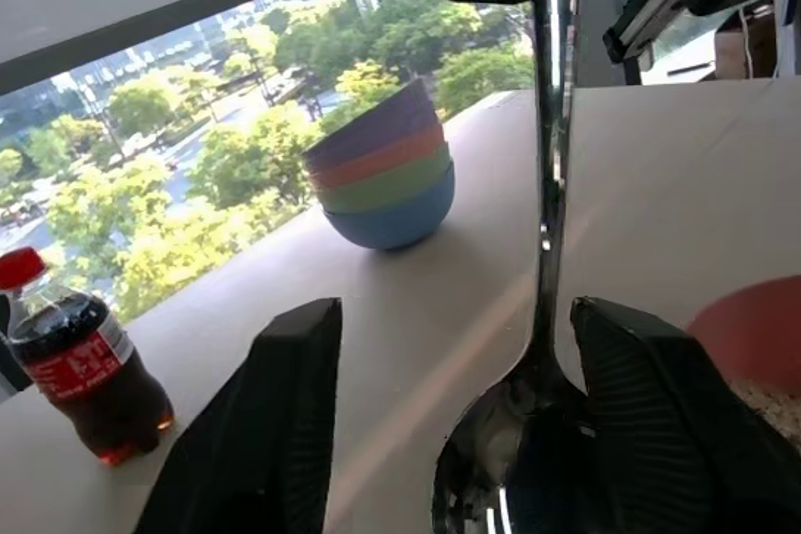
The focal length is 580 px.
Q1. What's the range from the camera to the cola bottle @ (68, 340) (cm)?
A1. around 33.4 cm

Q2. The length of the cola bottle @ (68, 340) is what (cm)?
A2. around 14.8 cm

